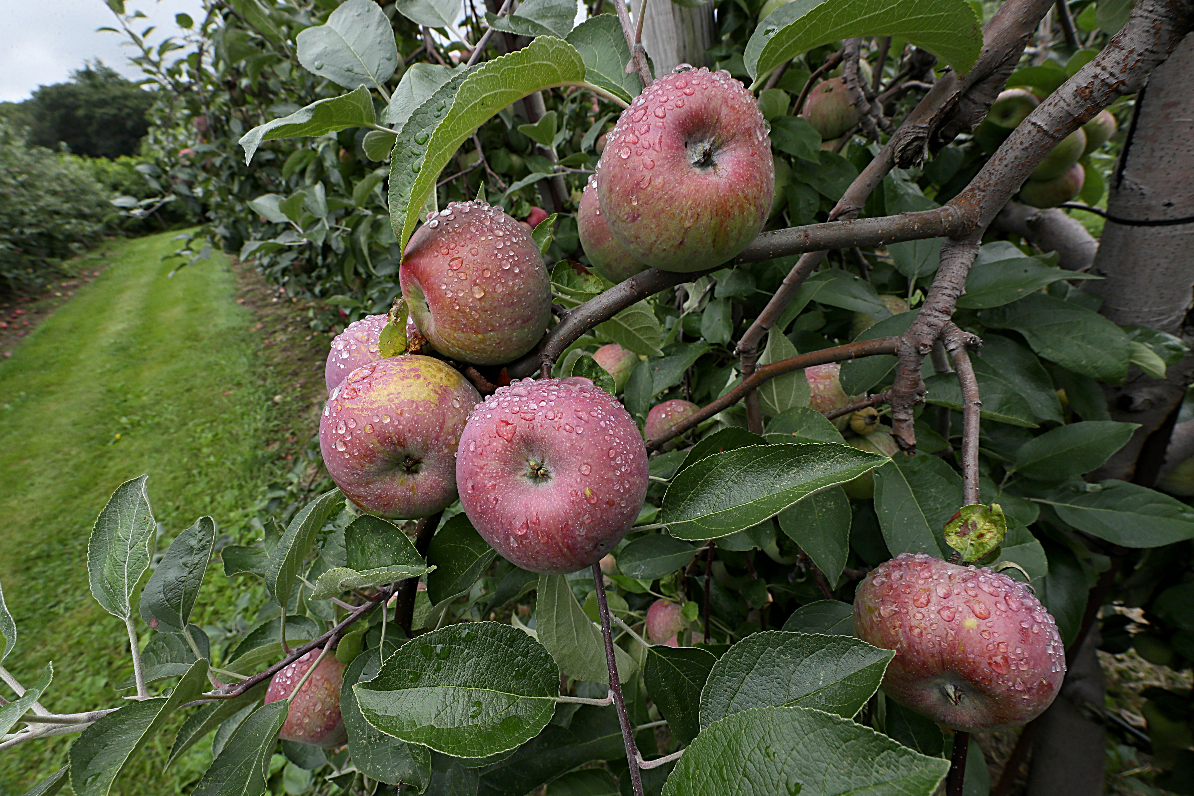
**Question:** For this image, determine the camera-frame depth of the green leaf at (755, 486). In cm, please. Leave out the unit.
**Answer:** 23.0

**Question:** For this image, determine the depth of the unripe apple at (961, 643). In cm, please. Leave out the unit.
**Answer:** 23.1

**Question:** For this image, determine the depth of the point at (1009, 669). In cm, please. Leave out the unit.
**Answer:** 22.8

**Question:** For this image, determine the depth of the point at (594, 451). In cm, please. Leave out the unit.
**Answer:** 21.9

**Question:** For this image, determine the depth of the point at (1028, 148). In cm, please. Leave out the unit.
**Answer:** 25.5

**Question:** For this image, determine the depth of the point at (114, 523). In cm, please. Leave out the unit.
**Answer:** 29.1

